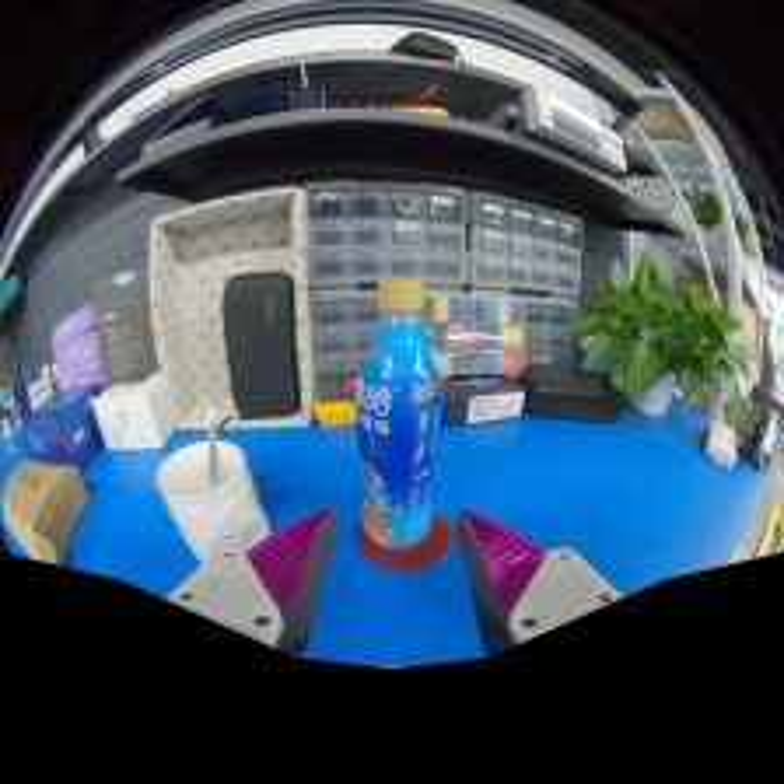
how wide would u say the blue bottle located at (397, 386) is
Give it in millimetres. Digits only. 53
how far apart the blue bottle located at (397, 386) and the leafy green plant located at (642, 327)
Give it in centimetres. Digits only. 47.0
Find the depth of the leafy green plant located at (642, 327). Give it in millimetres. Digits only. 376
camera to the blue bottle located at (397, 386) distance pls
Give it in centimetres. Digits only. 18.3
